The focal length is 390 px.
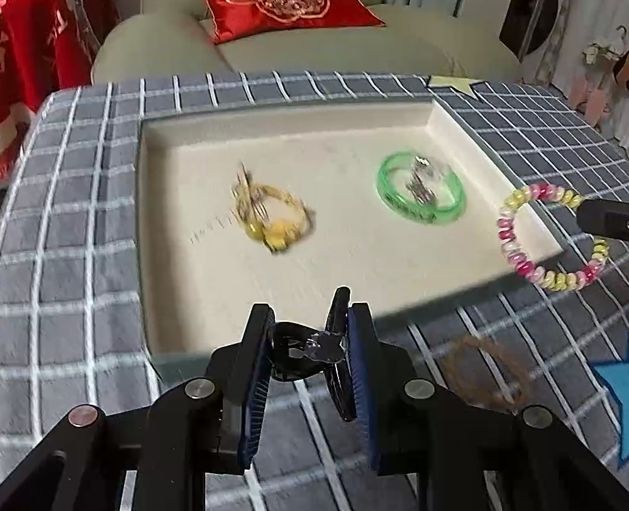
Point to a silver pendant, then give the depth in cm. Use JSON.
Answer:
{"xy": [424, 179], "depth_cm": 32.6}

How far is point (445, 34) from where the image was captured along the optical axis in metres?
0.831

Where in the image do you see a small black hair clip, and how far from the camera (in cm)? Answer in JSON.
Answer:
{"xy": [304, 349], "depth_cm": 11.3}

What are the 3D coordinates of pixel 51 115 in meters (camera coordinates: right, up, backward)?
(-0.282, 0.142, -0.324)

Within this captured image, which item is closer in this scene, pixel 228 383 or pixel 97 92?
pixel 228 383

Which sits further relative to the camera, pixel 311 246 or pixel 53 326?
pixel 311 246

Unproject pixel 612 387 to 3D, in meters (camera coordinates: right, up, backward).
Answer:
(0.221, -0.106, -0.215)

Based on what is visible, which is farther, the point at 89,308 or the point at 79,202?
the point at 79,202

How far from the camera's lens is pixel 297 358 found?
0.370 ft

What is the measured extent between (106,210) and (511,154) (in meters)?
0.406

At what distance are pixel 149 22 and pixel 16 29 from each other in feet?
0.957

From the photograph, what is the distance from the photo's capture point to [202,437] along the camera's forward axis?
0.223 ft

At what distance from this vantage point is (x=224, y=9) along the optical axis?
741mm

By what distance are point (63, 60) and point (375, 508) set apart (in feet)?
2.830

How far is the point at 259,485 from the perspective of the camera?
168 millimetres

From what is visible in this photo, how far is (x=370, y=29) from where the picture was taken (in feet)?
2.613

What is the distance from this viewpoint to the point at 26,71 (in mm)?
560

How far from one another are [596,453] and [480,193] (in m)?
0.244

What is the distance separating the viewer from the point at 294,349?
0.373 feet
